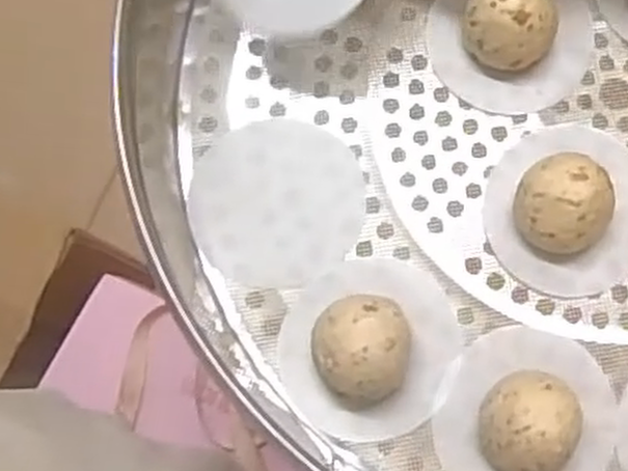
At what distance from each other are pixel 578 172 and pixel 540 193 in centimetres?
2.2

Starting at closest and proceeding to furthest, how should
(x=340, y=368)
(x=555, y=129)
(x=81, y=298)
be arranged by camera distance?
(x=340, y=368)
(x=555, y=129)
(x=81, y=298)

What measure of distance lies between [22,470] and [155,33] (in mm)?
262

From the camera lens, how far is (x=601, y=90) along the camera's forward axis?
0.453m

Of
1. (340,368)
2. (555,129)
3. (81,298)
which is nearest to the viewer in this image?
(340,368)

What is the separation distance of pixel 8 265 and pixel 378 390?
1.779 ft

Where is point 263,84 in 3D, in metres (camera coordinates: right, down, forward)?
(-0.028, -0.087, 0.481)

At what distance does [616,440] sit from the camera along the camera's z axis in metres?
0.418

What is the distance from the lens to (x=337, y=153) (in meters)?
0.470

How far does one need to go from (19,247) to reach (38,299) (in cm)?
6.0

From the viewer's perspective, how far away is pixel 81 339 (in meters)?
0.830

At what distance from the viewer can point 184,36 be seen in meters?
0.487

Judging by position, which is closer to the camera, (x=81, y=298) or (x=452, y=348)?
(x=452, y=348)

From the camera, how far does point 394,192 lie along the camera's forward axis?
1.516ft

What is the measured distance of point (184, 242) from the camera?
471 millimetres

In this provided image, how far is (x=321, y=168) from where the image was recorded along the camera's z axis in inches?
18.54

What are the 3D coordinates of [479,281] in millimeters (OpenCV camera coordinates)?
(91, 26, 446)

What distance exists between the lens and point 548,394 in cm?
38.9

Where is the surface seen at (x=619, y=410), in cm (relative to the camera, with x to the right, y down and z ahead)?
(16.1, 9.4, 42.0)

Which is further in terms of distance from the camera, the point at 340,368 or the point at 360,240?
the point at 360,240

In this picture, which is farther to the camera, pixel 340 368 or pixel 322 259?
pixel 322 259

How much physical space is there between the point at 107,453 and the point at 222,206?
0.616 feet

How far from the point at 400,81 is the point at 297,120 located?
0.209ft
